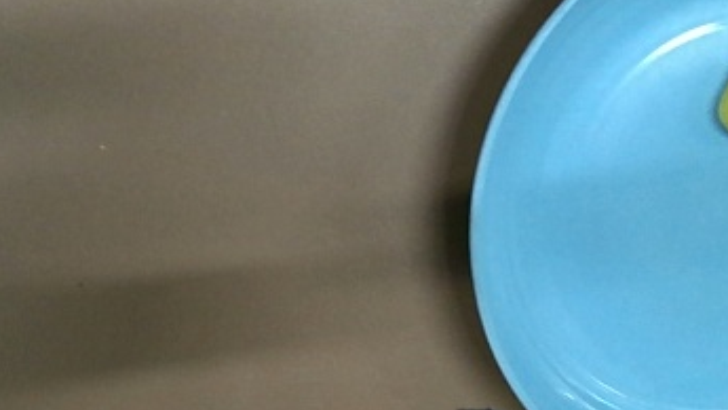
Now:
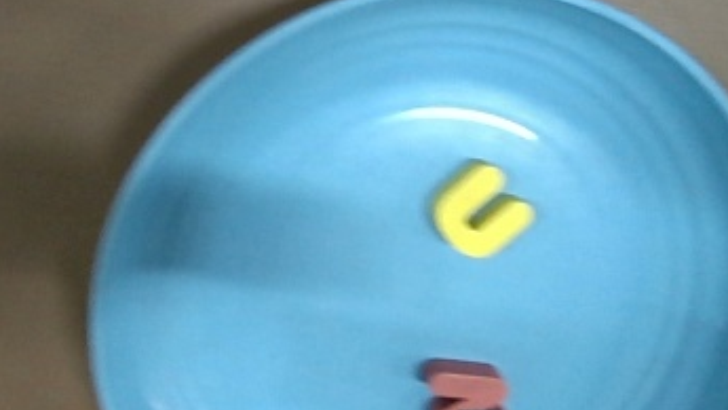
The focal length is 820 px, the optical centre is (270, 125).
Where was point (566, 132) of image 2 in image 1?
out of view
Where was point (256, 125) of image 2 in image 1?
[549, 105]
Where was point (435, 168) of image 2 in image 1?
[710, 81]
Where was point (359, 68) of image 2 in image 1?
[618, 22]
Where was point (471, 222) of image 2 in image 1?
out of view
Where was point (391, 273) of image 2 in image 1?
[705, 188]
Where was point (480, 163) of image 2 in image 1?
out of view
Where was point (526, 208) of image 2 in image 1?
out of view
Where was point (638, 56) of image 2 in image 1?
out of view
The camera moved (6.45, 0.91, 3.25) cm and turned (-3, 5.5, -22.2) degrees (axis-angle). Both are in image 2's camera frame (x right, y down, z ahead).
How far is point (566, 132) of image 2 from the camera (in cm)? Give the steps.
Match in image 1: out of view, so can't triangulate
Depth by eye: about 23.5 cm
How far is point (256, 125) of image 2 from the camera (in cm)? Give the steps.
Match in image 1: (549, 105)
Lens distortion: small
Without the rotation = (549, 105) rotated by (3, -5.5, 22.2) degrees = (461, 153)
Shift in x = 461 - 256 = 205 px
Pixels from centre = 461 - 270 = 191 px
Depth = (focal length * move right - pixels from centre * move ahead) / shift = (820 * 6.45 - 191 * 3.25) / 205 = (5289 - 620.75) / 205 = 4668.25 / 205 = 22.8 cm
